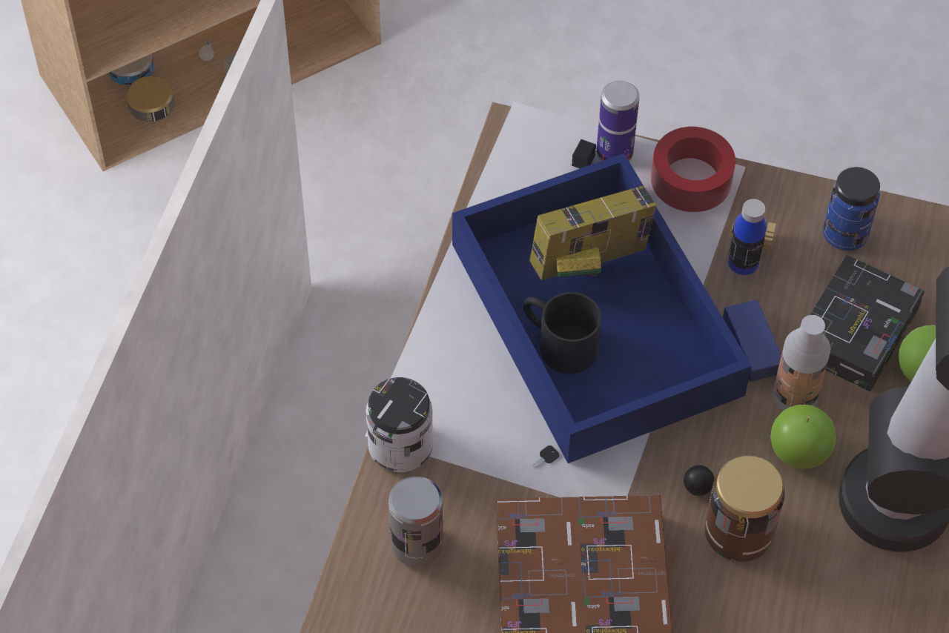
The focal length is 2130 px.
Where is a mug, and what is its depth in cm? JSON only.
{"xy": [567, 330], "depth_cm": 287.7}
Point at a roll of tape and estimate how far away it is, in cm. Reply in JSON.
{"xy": [700, 150], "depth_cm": 303.0}
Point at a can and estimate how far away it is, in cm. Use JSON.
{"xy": [416, 521], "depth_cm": 258.8}
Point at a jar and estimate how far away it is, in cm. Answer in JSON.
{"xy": [852, 208], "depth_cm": 287.7}
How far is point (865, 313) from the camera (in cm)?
285.2
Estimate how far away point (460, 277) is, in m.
2.932
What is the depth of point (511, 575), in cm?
262.2
